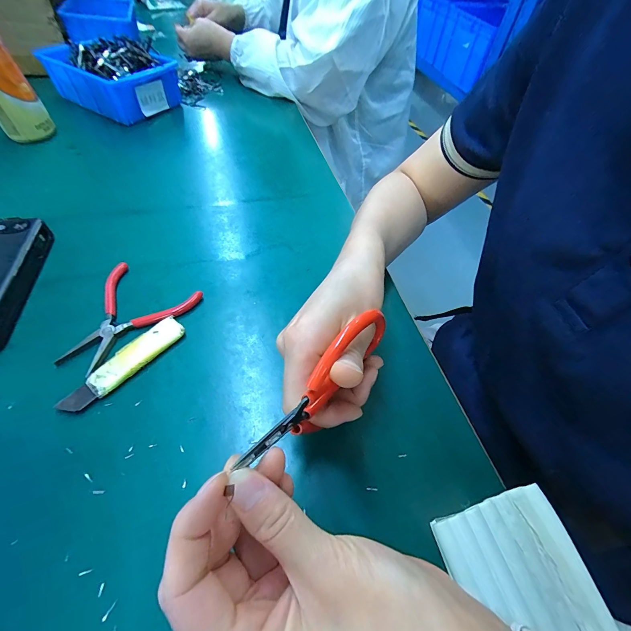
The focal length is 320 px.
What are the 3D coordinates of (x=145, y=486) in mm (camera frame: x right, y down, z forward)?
(-117, 117, 217)

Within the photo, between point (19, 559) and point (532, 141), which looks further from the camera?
point (532, 141)

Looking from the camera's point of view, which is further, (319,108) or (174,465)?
(319,108)

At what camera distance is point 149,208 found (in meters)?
0.395

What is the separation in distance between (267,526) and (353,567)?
3.6 cm

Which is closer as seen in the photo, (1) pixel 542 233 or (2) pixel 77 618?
(2) pixel 77 618

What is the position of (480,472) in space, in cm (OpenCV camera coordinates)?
(12.1, 11.5, 23.3)

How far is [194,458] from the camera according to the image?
0.749 ft

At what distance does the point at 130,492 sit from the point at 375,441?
0.175 metres

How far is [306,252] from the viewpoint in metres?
0.365

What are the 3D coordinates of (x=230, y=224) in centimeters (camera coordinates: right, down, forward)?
(-10.5, -11.2, 38.9)

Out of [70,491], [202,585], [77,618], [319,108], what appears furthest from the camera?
[319,108]

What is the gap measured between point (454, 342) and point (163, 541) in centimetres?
35.5

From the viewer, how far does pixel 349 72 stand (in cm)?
58.7

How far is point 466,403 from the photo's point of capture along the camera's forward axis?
0.311 metres

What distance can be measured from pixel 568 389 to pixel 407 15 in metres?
0.747

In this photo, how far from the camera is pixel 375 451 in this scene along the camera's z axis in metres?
0.238

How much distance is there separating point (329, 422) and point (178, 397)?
0.134 m

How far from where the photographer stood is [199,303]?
310 millimetres

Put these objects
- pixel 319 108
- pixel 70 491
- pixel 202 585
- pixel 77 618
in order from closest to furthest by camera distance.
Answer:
pixel 202 585 < pixel 77 618 < pixel 70 491 < pixel 319 108

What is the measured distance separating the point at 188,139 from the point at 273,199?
23.3 centimetres

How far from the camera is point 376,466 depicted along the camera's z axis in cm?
23.2

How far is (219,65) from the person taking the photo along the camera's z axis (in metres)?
0.708
